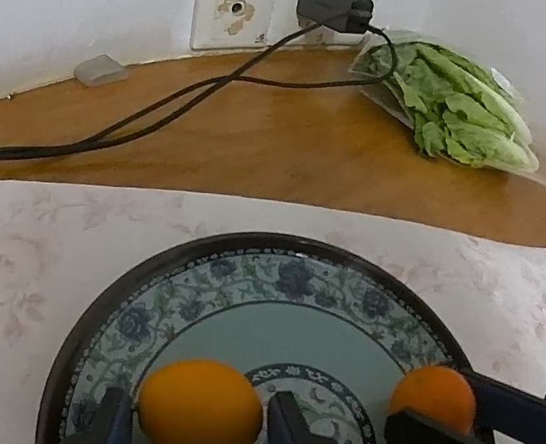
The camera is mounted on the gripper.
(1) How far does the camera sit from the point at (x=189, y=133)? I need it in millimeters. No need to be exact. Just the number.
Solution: 266
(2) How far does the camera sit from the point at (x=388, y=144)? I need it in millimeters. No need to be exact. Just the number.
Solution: 336
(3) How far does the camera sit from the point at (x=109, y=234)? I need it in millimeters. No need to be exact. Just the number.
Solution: 183
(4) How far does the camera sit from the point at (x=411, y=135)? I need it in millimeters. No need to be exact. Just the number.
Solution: 367
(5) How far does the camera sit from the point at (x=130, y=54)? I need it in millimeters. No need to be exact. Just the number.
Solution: 319
